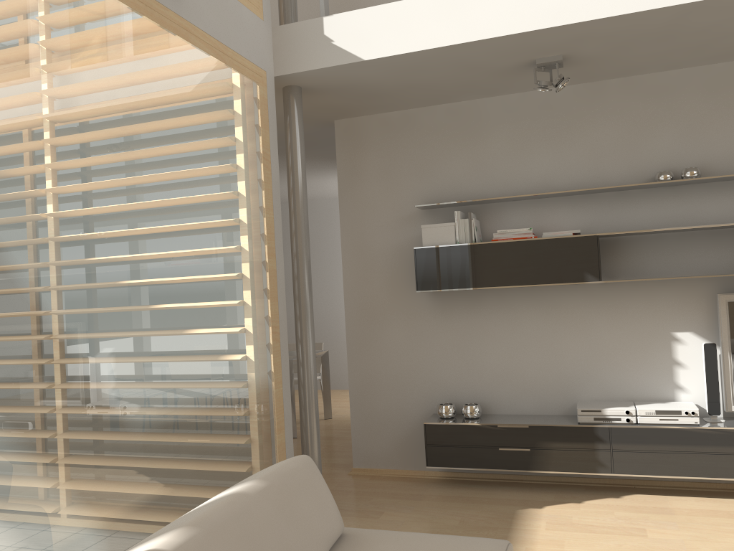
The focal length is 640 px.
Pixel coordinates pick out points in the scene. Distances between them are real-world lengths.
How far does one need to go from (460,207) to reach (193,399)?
2476mm

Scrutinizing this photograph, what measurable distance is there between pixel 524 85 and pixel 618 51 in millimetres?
688

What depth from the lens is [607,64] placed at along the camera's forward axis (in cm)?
394

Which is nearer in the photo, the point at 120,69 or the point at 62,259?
the point at 62,259

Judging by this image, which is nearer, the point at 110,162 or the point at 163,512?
the point at 110,162

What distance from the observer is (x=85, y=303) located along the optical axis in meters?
2.28

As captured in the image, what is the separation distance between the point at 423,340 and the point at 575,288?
113 centimetres

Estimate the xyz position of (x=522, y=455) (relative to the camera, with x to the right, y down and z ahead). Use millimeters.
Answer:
(1014, 1172, 4133)

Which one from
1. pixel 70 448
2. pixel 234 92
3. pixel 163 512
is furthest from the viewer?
pixel 234 92

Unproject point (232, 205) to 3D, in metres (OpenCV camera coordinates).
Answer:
(-0.70, -0.36, 3.29)

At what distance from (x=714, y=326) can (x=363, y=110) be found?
2782 mm

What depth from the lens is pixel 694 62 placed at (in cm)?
400

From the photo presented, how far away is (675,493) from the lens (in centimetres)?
401

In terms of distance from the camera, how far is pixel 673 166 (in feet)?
13.5

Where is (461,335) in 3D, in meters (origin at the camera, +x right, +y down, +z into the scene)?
(0.68, 0.43, 4.57)

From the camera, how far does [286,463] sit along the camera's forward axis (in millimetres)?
2055

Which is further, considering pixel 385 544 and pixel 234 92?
pixel 234 92

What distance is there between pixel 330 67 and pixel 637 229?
2245 millimetres

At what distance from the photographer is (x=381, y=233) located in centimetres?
476

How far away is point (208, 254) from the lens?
3.05 metres

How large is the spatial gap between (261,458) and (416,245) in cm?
198

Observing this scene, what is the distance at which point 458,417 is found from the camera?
4.43 m

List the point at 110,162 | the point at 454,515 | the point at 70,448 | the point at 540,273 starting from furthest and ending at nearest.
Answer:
the point at 540,273, the point at 454,515, the point at 110,162, the point at 70,448
